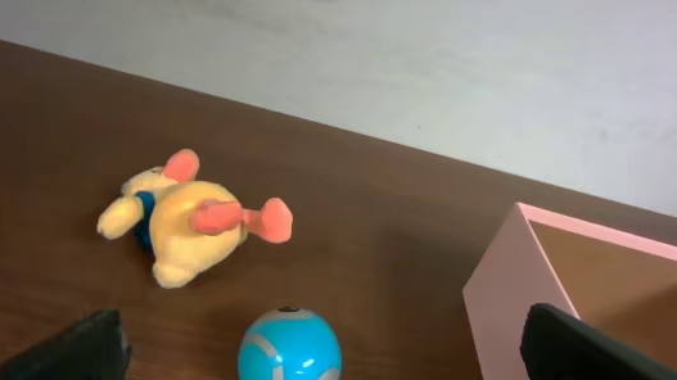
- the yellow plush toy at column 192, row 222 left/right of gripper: left
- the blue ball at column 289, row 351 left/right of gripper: left
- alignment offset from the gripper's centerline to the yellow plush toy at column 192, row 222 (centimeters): 8.4 left; 6.3 down
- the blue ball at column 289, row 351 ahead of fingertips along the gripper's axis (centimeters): 8.4
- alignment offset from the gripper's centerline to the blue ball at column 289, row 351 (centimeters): 2.0 left; 10.2 down
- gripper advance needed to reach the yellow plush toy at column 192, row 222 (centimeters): 14.7
